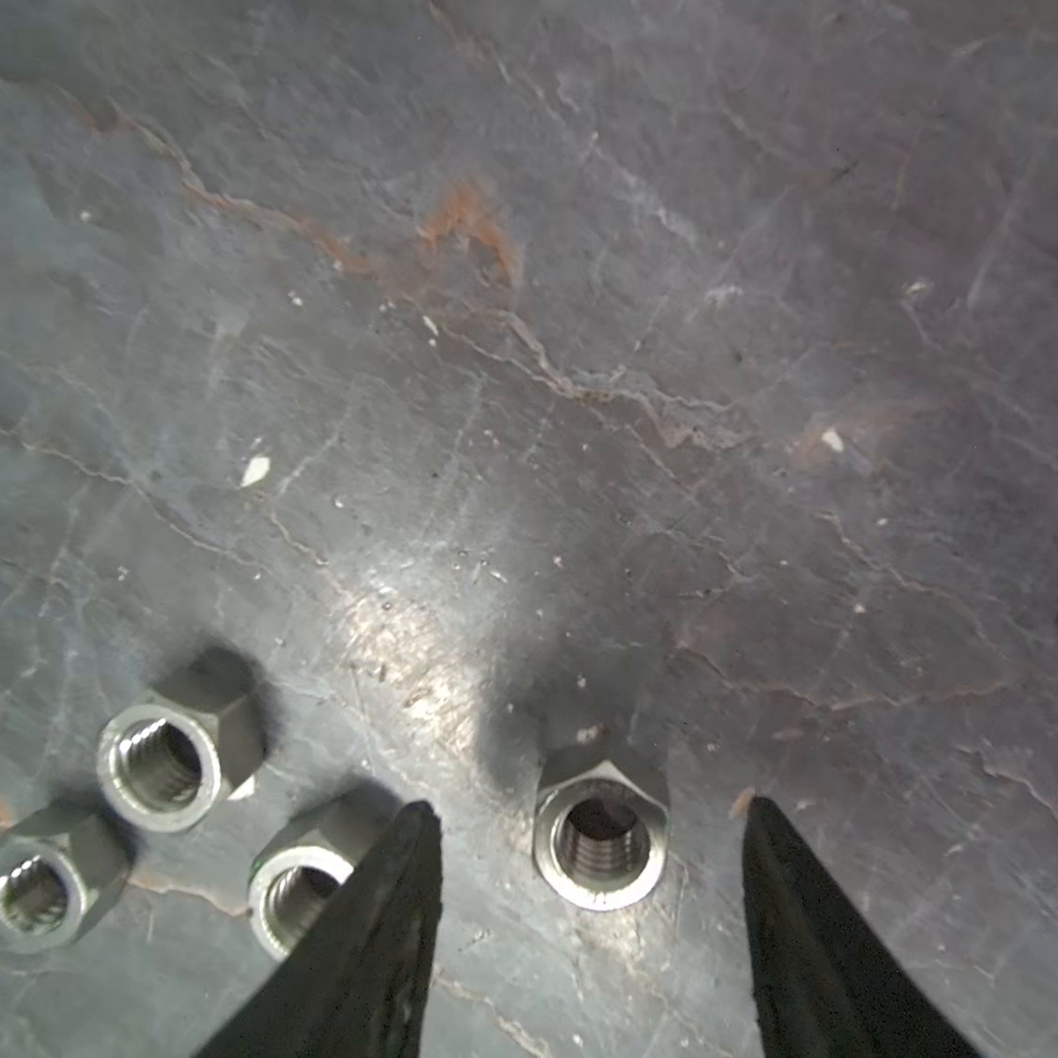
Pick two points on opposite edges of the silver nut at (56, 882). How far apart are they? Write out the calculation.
Actual size ≈ 2.4 cm
Edges: (19, 821), (86, 930)
Apparent size = √((86 − 19)² + (930 − 821)²) = 128 px
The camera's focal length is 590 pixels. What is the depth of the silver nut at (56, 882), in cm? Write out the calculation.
Distance from the camera = focal length × actual size / apparent size = 590 × 2.4 / 128 = 11.1 cm
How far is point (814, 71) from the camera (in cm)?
10.0
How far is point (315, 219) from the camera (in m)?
0.108
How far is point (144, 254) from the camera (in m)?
0.110
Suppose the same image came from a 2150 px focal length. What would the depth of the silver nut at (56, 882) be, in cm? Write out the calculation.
Distance from the camera = focal length × actual size / apparent size = 2150 × 2.4 / 128 = 40.3 cm
